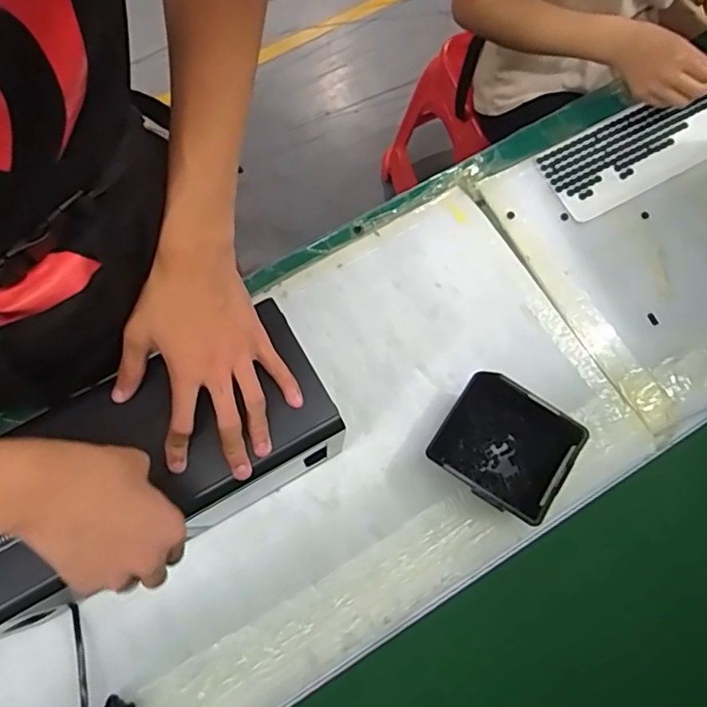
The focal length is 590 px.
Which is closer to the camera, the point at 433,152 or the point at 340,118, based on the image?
the point at 433,152

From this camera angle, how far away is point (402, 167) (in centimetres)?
144.9

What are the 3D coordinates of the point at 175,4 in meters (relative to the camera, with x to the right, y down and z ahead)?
(-0.111, -0.219, 0.369)

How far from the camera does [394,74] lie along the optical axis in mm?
1691

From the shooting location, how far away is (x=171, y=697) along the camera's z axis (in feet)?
1.940

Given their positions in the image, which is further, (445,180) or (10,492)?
(445,180)

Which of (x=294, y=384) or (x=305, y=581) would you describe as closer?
(x=294, y=384)

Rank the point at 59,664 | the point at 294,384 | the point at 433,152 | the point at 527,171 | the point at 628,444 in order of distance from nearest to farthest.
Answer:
the point at 294,384 < the point at 59,664 < the point at 628,444 < the point at 527,171 < the point at 433,152

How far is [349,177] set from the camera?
64.50 inches

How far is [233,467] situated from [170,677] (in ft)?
0.954

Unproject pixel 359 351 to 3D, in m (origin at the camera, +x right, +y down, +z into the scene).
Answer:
(0.007, -0.002, 0.696)

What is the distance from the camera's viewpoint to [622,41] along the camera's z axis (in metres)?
0.756

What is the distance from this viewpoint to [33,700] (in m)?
0.593

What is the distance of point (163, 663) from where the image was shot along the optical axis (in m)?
0.600

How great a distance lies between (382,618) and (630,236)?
55.9 centimetres

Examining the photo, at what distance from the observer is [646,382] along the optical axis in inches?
27.70

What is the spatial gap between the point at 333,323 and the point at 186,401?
0.950ft

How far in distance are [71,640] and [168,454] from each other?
0.302 metres

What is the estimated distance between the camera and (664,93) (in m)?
0.740

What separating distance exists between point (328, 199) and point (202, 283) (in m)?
1.264

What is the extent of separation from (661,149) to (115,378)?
744 mm

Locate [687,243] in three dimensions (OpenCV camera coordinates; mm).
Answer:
(429, -141, 756)

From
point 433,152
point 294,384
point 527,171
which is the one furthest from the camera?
point 433,152
